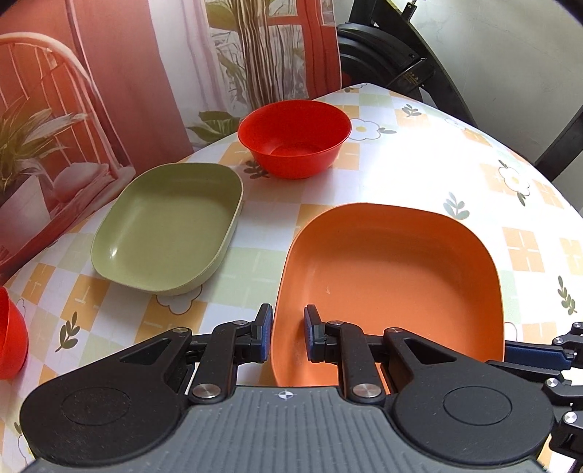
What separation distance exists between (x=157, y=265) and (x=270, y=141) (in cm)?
18.8

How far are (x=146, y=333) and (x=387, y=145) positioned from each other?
1.093 feet

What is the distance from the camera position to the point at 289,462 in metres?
0.037

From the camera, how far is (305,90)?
1.754 ft

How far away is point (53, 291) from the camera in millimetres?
227

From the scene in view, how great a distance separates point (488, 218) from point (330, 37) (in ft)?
1.656

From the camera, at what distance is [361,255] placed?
0.182 m

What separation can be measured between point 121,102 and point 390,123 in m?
0.402

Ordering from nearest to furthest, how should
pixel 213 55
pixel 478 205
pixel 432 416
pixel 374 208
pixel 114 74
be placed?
pixel 432 416 → pixel 374 208 → pixel 478 205 → pixel 114 74 → pixel 213 55

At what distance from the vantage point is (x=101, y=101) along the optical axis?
290 millimetres

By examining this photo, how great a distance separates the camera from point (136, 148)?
1.269ft

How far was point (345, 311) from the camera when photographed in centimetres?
16.5

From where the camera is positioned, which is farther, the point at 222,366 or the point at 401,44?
the point at 401,44

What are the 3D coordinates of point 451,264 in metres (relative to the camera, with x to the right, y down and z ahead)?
(0.118, 0.013, 0.169)

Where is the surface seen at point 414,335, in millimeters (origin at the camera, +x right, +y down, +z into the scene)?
(47, 32, 87)

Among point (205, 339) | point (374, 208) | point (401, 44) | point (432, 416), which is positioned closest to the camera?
point (432, 416)

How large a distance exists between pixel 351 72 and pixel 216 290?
688mm

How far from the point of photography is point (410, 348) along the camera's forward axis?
83 mm

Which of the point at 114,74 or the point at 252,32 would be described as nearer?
the point at 114,74

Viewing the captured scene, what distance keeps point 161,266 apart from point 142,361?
174 mm

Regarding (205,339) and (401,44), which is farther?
(401,44)

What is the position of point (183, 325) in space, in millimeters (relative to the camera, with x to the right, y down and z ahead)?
(-82, 64, 201)

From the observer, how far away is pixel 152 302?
0.215 m
